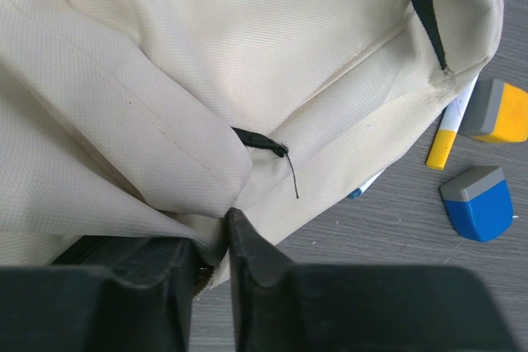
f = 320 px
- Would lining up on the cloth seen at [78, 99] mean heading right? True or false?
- False
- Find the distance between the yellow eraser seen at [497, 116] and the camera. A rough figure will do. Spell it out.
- Twenty-four centimetres
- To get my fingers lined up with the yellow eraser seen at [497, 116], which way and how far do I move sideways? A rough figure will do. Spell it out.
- Right by twenty-two centimetres
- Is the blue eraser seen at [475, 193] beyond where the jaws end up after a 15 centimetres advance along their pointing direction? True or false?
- False
